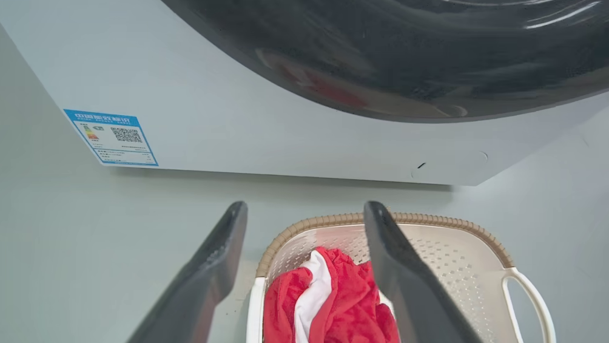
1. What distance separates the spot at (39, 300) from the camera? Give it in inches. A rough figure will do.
It's 11 in away.
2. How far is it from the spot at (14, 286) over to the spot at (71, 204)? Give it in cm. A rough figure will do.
Best guess: 10 cm.
